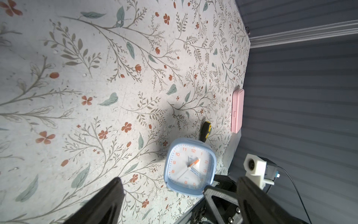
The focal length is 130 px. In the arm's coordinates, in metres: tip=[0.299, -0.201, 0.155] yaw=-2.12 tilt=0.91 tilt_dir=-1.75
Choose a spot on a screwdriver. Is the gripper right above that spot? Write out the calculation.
Screwdriver: at (204, 131)
Where the gripper would land: (104, 137)
Error right in the image ≈ 0.273 m
Error up in the image ≈ -0.059 m (measured parallel to the ground, though from here the point appears above the landing spot)
Image right, in the arm's axes = (cos(yaw), sin(yaw)) = (cos(-2.12), sin(-2.12)) = (-0.522, -0.853)
Image up, in the arm's axes = (-sin(yaw), cos(yaw)) = (0.853, -0.522)
Move = error right × image right + error up × image up = 0.273 × (-0.522, -0.853) + (-0.059) × (0.853, -0.522) = (-0.193, -0.202) m
Goal = tip + move = (0.299, -0.201) + (-0.193, -0.202) = (0.106, -0.403) m
Length of the move = √((-0.193)² + (-0.202)²) = 0.279 m
Lined up (within 0.02 m)? 0.279 ≥ 0.02, so no
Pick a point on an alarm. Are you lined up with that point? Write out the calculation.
Alarm: at (190, 170)
Where the gripper would land: (104, 137)
Error right in the image ≈ 0.105 m
Error up in the image ≈ -0.070 m
Image right, in the arm's axes = (cos(yaw), sin(yaw)) = (cos(-2.12), sin(-2.12)) = (-0.522, -0.853)
Image up, in the arm's axes = (-sin(yaw), cos(yaw)) = (0.853, -0.522)
Move = error right × image right + error up × image up = 0.105 × (-0.522, -0.853) + (-0.070) × (0.853, -0.522) = (-0.115, -0.053) m
Goal = tip + move = (0.299, -0.201) + (-0.115, -0.053) = (0.184, -0.254) m
Length of the move = √((-0.115)² + (-0.053)²) = 0.127 m
Lined up (within 0.02 m)? 0.127 ≥ 0.02, so no
